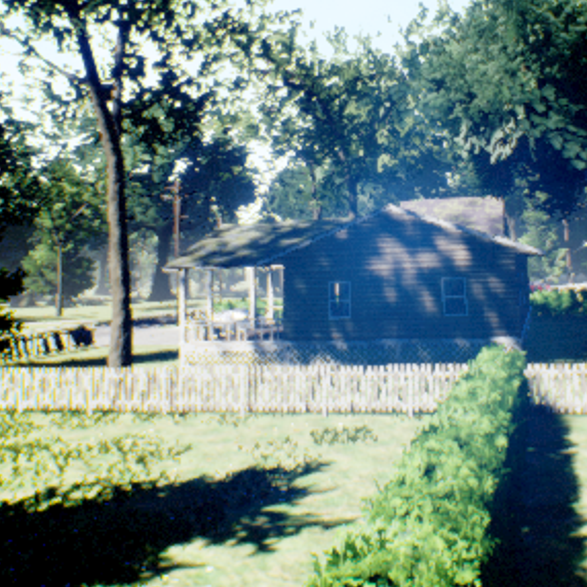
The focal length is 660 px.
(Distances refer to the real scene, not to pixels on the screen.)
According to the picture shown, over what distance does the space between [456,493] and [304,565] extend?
3.66 meters

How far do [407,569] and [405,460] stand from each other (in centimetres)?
261

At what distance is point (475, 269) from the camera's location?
2698 cm

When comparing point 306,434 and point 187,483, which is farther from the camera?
point 306,434

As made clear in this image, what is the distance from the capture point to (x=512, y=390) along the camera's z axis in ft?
42.3

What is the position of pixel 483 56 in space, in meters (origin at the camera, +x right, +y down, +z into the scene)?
(9.32, -11.58, 29.80)

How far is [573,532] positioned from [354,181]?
40960mm

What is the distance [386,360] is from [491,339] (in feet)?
14.9

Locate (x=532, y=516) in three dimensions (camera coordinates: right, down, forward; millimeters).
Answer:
(3936, 3513, 11083)

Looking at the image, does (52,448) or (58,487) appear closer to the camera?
(58,487)

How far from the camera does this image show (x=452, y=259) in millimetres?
27298

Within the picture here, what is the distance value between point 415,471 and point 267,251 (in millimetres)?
23925

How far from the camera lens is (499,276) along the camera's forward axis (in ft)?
87.3

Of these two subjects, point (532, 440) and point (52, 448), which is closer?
point (532, 440)

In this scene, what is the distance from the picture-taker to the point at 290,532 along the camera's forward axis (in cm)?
1147

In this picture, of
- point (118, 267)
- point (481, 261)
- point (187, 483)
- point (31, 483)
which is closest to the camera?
point (187, 483)

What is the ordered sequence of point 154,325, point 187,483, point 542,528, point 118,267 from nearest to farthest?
1. point 542,528
2. point 187,483
3. point 118,267
4. point 154,325

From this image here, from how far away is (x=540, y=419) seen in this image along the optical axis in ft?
56.7

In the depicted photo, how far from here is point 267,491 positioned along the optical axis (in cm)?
1344

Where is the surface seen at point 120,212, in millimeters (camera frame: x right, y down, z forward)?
(-5750, -2948, 23504)

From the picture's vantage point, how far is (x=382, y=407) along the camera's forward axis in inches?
750

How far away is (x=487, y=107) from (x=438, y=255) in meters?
8.52

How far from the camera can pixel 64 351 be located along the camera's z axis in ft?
138
